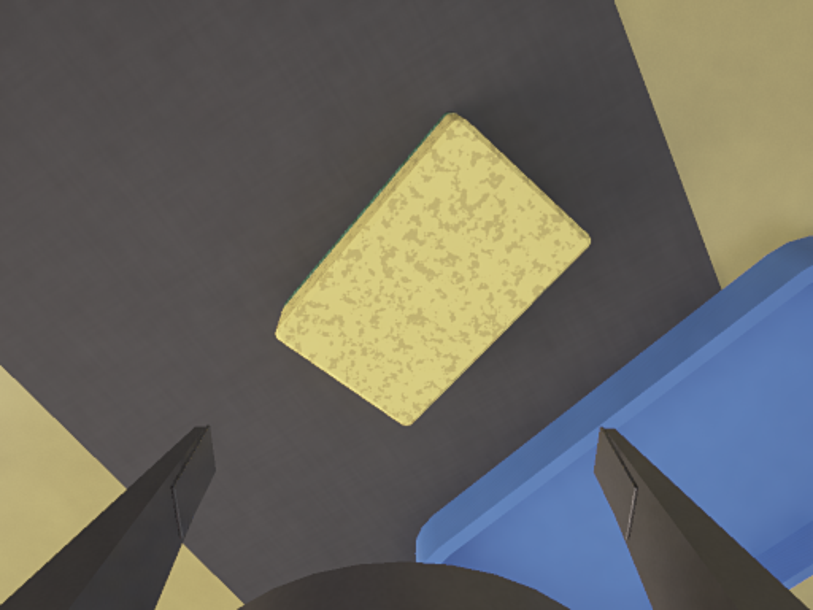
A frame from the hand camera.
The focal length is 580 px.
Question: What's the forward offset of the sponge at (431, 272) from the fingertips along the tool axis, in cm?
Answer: Approximately 7.8cm

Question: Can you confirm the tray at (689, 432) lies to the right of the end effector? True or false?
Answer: True

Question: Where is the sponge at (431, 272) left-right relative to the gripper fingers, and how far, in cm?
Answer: 1.0cm to the right

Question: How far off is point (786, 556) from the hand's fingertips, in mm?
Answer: Approximately 290mm

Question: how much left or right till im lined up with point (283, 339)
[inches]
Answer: 1.9in to the left

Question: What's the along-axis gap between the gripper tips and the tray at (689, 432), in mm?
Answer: Approximately 120mm

